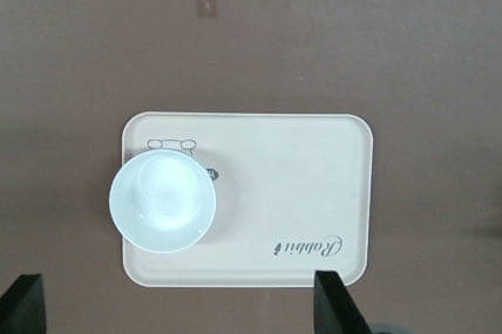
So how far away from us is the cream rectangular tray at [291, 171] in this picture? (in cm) 56.5 cm
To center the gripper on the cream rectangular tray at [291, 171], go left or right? right
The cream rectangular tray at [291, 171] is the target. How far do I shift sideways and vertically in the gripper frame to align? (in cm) 11.1 cm right / 5.0 cm down
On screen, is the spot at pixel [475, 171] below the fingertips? no
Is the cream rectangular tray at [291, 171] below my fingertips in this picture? no
